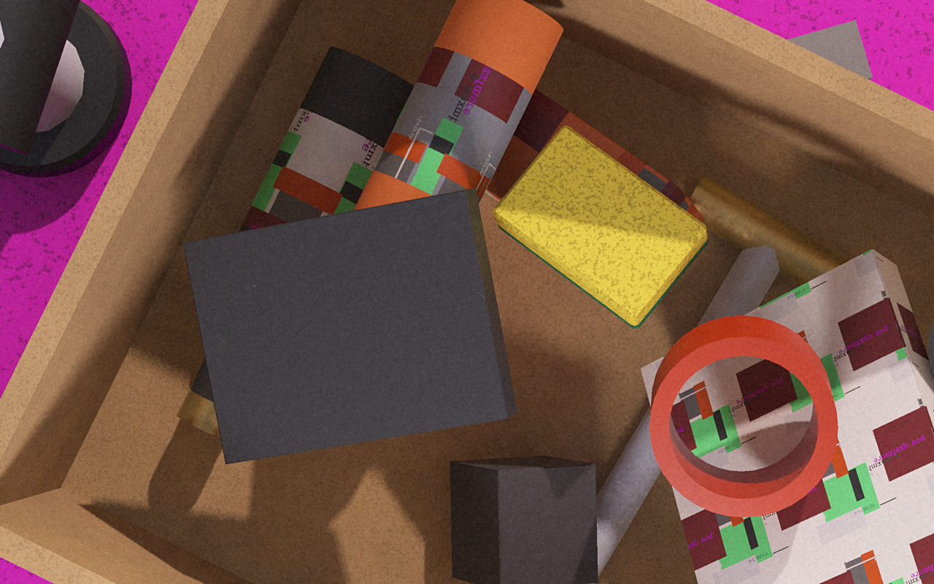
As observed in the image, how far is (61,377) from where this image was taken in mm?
1109

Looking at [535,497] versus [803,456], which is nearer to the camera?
[803,456]

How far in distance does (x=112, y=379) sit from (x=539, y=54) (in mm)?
326

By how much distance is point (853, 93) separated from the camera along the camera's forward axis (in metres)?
1.06

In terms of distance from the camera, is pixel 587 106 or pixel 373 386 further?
pixel 587 106

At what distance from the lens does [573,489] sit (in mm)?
1203

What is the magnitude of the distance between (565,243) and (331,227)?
0.413ft

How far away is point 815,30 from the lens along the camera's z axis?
128.1 cm

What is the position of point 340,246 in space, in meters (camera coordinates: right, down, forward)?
(-0.066, -0.024, 1.110)

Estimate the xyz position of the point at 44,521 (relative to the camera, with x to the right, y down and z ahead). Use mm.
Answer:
(-223, 121, 1129)

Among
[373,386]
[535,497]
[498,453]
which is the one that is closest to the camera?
[373,386]

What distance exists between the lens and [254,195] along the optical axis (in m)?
1.28

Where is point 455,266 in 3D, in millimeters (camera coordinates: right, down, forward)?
(-6, -13, 1099)

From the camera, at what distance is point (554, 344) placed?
127.3 centimetres

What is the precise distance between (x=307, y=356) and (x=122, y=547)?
157 millimetres

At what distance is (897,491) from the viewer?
111.0 cm

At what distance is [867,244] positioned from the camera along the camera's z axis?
4.179 feet

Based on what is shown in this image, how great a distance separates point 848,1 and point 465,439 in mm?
348

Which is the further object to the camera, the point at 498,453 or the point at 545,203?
the point at 498,453

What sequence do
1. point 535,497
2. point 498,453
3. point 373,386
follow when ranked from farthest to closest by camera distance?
point 498,453
point 535,497
point 373,386

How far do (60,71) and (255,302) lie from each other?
18.0 centimetres

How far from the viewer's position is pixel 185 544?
1270 mm

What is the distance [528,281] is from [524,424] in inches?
3.35
